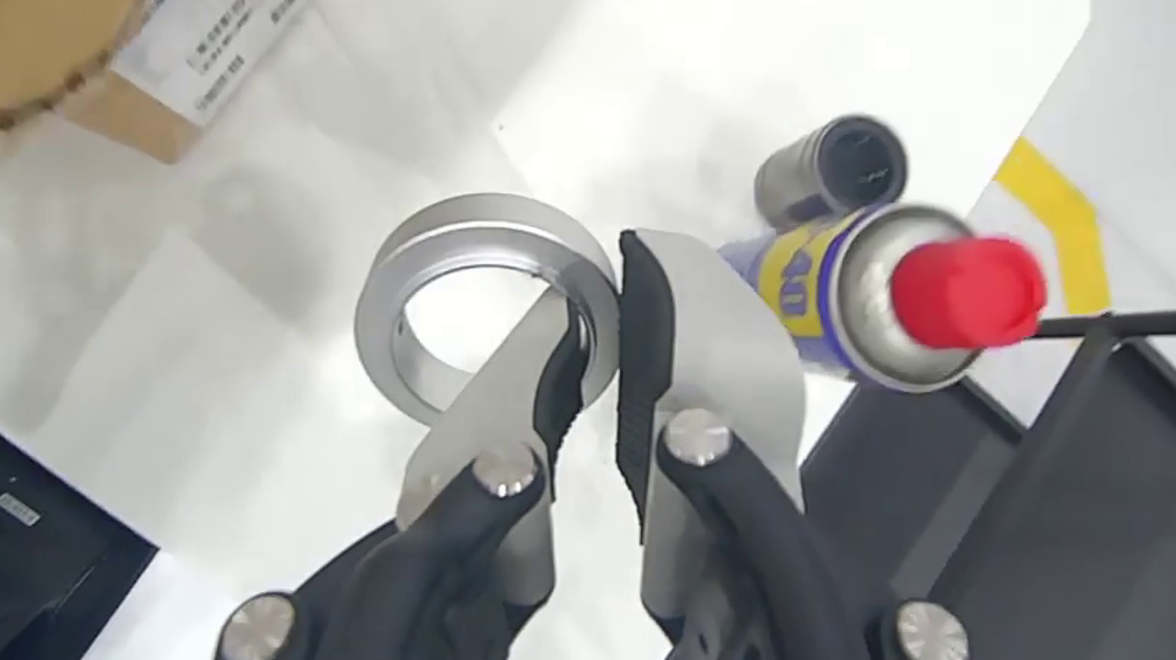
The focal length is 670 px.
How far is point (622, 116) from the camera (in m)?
0.363
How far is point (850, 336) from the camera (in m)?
0.208
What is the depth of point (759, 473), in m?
0.083
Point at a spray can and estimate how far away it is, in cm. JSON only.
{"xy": [866, 288], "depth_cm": 20.6}
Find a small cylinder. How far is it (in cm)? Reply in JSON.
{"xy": [837, 163], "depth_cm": 30.6}
